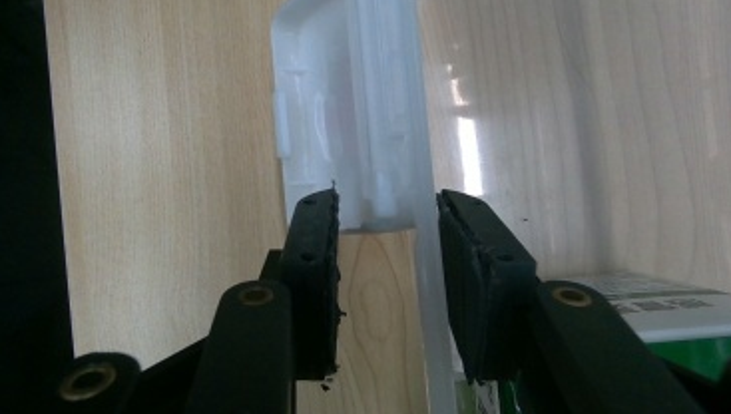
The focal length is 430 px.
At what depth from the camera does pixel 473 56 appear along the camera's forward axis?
0.181m

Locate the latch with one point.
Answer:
(329, 100)

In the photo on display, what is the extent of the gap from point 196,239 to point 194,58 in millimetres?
78

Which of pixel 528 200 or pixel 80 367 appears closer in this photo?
pixel 80 367

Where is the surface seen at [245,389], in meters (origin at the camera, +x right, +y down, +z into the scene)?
(-0.014, 0.022, 0.051)

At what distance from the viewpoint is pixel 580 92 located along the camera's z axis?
180 millimetres

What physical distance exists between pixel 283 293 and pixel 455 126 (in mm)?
129

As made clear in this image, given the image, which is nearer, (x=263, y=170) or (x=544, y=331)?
(x=544, y=331)

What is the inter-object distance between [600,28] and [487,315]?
0.160 metres

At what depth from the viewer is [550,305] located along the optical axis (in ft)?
0.225

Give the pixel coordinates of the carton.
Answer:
[648,327]

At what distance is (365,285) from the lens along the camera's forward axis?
17.9cm

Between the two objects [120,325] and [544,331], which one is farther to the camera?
[120,325]

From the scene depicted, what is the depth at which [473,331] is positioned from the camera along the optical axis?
79mm

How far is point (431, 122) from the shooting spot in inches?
7.09

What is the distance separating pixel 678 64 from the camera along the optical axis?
179 mm

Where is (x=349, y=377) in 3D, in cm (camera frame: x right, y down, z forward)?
(-0.7, 7.0, 17.9)

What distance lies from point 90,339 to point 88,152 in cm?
8.0

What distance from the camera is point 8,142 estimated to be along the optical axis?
0.228m
